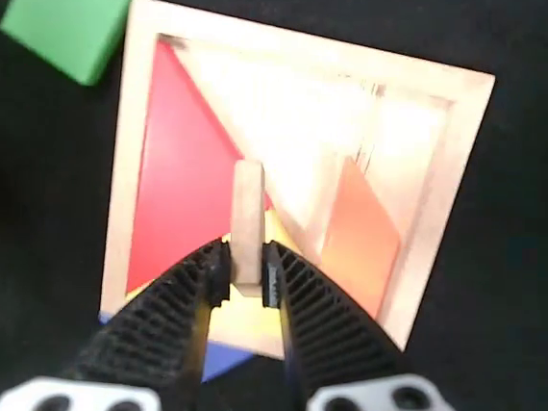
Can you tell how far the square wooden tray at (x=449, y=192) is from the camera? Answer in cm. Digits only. 15.5
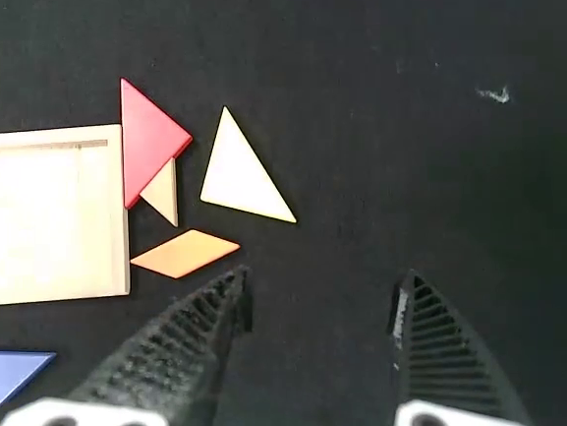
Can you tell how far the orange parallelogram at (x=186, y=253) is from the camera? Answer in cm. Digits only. 30.4
